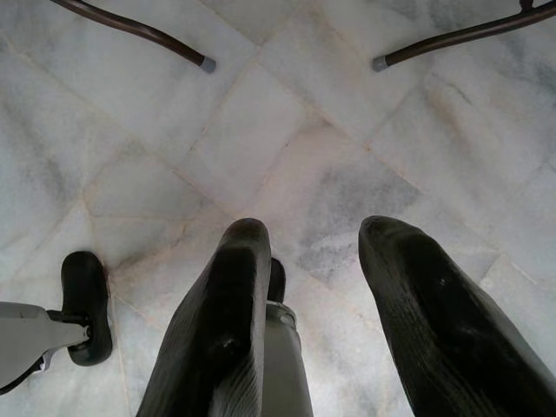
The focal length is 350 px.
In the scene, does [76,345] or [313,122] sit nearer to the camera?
[76,345]

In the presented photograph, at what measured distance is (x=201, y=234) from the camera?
638mm

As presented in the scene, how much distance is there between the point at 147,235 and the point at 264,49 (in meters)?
0.416

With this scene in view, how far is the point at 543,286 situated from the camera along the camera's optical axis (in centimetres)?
63.9

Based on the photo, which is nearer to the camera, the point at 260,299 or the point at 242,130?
the point at 260,299

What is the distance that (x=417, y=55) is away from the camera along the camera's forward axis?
61.8 centimetres

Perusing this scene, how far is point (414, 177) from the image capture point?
0.653 metres

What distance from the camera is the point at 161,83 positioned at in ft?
2.189

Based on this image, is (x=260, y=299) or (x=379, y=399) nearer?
(x=260, y=299)

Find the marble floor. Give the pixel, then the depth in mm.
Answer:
(261, 130), 659 mm

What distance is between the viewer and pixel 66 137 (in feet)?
2.154

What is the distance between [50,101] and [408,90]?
68.3cm

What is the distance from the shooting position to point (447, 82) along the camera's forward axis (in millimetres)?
672

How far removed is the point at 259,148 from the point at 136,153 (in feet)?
0.749

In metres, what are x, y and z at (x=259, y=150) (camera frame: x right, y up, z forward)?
(-0.036, 0.103, 0.655)

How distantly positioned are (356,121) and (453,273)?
2.067ft

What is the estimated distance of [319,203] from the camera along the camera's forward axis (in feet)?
2.119

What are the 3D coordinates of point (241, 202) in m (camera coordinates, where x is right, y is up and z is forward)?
(-0.067, 0.006, 0.645)
